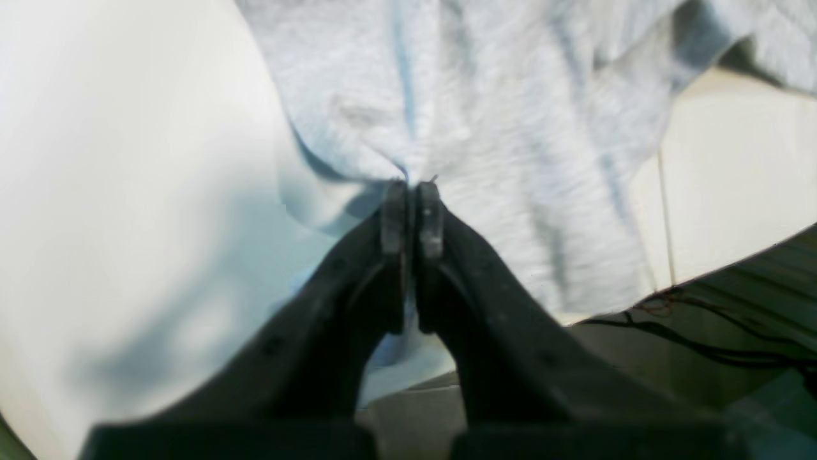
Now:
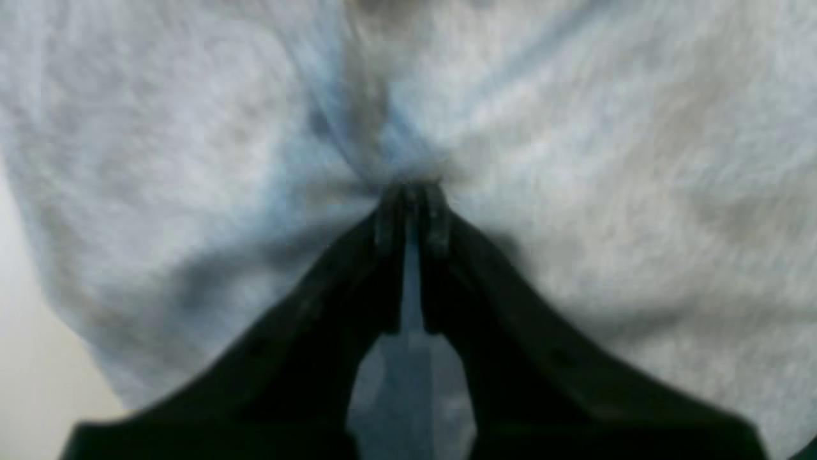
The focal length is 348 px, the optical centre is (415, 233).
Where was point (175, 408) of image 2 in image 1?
on the gripper
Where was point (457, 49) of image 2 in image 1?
out of view
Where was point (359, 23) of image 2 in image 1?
out of view
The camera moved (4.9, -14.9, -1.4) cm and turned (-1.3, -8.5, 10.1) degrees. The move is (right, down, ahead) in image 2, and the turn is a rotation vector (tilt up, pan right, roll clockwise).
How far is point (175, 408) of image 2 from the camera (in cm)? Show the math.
Same point in image 1: it moves with the camera, so can't triangulate
Depth by eye ≈ 5.1 cm
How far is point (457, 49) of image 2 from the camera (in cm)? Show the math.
Same point in image 1: out of view, so can't triangulate
Depth by eye ≈ 11.2 cm
